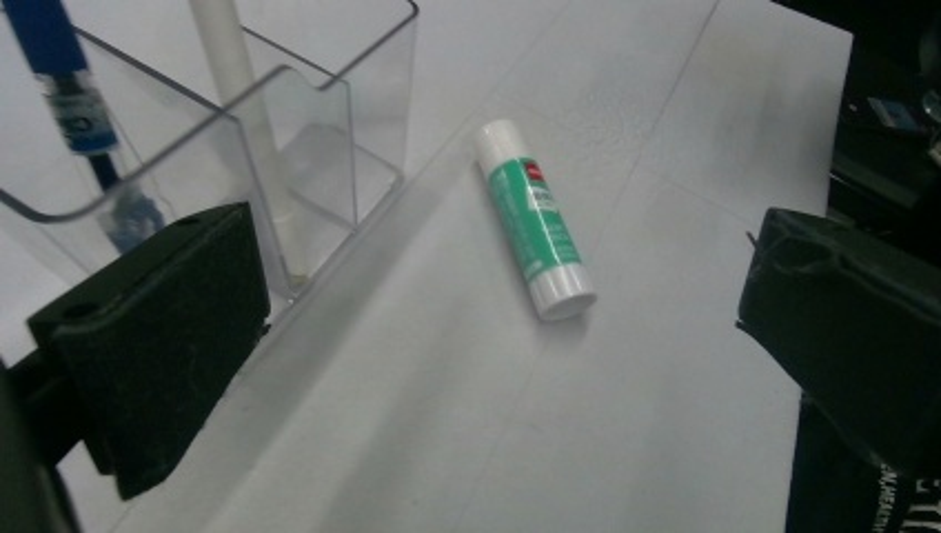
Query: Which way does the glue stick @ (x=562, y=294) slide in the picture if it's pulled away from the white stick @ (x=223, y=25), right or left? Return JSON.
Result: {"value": "right"}
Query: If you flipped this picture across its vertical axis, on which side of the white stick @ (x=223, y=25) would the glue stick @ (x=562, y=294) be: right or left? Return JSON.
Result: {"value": "left"}
